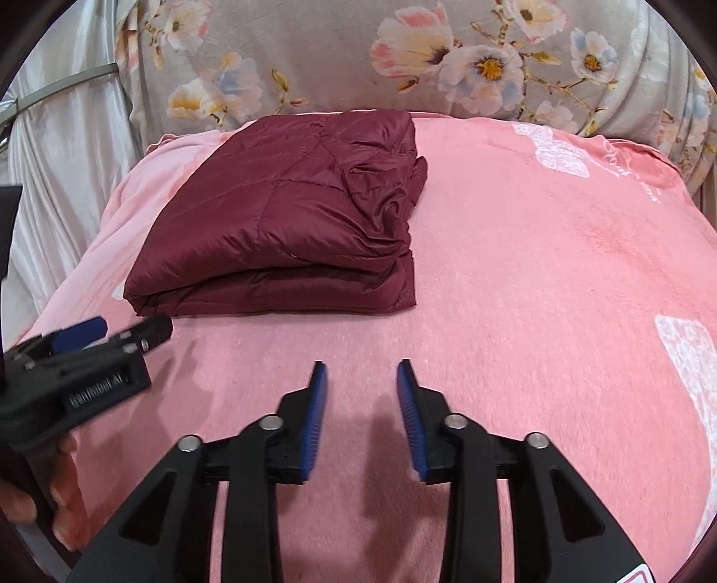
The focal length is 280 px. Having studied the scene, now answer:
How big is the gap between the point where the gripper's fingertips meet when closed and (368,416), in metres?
0.02

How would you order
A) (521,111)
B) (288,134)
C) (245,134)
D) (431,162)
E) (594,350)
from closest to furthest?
(594,350) → (288,134) → (245,134) → (431,162) → (521,111)

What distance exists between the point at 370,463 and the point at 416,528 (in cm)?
4.0

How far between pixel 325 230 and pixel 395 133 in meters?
0.16

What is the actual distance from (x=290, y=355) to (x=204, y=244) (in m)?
0.09

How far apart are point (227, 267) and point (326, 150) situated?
0.408 ft

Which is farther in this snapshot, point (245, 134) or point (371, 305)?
point (245, 134)

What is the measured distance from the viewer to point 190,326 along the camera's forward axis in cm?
19.7

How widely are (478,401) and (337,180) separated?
0.512 ft

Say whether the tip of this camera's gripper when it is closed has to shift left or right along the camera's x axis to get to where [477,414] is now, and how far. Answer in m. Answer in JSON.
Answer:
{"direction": "right", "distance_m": 0.058}

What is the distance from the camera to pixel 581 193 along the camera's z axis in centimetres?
28.1

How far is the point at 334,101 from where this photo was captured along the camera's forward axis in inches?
20.91

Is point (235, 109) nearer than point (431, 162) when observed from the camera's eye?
No

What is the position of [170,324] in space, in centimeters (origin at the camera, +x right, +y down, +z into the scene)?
(-12.2, 1.6, 14.9)

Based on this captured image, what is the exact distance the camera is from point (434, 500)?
0.322 ft

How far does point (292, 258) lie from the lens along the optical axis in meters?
0.15

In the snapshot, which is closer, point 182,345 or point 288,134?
point 182,345

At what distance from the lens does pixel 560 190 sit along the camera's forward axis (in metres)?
0.28

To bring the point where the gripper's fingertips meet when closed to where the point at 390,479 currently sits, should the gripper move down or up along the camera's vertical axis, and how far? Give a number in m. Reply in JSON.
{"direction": "down", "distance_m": 0.046}

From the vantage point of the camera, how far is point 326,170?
0.17 metres

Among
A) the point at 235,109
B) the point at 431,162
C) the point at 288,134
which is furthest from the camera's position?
the point at 235,109

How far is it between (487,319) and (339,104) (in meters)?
0.62

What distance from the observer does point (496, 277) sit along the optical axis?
189 millimetres

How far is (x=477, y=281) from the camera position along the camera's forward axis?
0.19 meters

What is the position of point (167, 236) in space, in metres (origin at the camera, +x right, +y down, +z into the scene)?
(-0.149, -0.049, 0.173)

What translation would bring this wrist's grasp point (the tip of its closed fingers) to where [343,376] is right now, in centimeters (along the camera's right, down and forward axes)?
(-1.1, 0.6, 2.4)

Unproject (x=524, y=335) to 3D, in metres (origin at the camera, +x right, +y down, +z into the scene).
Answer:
(0.102, 0.022, 0.151)
